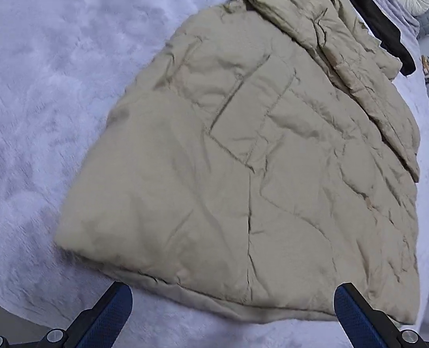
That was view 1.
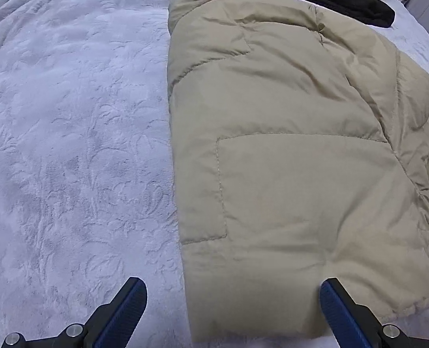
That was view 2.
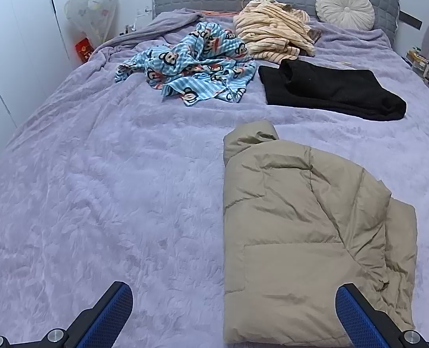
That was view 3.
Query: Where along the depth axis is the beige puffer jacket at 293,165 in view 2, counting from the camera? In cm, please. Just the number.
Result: 14.0
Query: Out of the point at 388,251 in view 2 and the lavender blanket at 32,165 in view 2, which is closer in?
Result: point at 388,251 in view 2
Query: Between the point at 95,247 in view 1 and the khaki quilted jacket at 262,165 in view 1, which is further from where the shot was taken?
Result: khaki quilted jacket at 262,165 in view 1
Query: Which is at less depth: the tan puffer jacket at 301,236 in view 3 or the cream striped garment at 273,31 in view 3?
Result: tan puffer jacket
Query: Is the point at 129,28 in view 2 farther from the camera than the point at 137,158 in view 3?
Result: No.
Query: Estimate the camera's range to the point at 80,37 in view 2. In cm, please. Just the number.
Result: 30.7
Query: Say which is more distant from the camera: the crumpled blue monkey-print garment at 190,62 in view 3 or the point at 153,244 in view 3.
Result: crumpled blue monkey-print garment at 190,62 in view 3
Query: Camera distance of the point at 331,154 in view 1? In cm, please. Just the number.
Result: 24.1
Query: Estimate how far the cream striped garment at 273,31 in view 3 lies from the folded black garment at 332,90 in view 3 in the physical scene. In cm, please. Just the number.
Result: 40.1
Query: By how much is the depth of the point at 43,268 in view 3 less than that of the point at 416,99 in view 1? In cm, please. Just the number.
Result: 33.0
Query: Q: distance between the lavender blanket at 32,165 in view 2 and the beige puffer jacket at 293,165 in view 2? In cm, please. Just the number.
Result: 25.4
